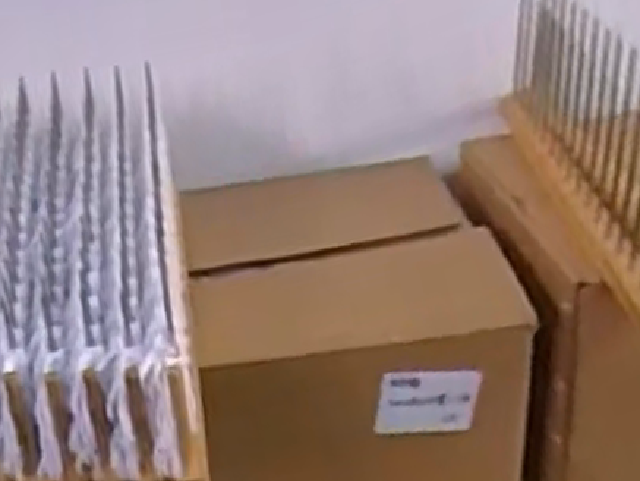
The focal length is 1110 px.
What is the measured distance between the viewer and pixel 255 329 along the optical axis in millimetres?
1091

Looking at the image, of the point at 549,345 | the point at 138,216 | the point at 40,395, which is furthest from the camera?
the point at 549,345

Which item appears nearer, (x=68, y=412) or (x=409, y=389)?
(x=68, y=412)

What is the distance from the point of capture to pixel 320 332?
108.6 centimetres

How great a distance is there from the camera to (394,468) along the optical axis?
1.040 meters

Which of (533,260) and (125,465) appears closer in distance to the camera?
(125,465)

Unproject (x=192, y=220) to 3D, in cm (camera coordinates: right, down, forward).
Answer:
(-13.0, -2.0, 112.1)

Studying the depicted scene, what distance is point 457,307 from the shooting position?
1.085 m

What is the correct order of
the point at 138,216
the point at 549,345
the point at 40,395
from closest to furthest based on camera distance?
1. the point at 40,395
2. the point at 138,216
3. the point at 549,345

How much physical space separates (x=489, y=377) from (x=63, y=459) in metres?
0.405

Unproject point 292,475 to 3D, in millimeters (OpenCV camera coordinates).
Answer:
(-27, 220, 1039)

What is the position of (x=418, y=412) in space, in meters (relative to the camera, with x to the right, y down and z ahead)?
(0.086, 0.155, 1.015)

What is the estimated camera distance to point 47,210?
0.955 metres

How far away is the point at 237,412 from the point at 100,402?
247mm

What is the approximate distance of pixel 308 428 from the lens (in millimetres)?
1018

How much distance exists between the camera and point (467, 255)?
108.7 cm

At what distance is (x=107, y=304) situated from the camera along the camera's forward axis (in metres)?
0.837

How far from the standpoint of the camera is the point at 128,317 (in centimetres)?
82.0

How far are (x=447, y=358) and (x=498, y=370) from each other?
52mm

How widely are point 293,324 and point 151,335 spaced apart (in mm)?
287

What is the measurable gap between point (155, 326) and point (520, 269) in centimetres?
36.6

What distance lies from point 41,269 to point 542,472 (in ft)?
1.806
